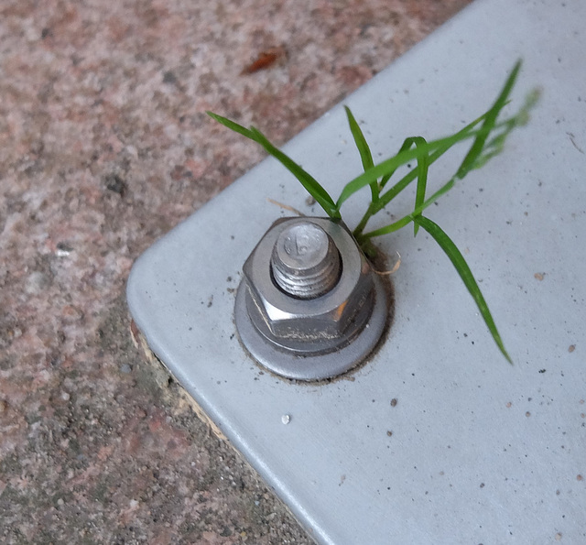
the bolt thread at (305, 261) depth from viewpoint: 12.8 cm.
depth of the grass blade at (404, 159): 12.2 cm.
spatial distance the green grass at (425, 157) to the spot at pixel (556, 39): 5.3 cm.
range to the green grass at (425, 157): 12.8 cm.
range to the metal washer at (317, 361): 14.6 cm.
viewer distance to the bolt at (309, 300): 13.4 cm.
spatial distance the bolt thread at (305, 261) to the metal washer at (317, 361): 2.4 cm.
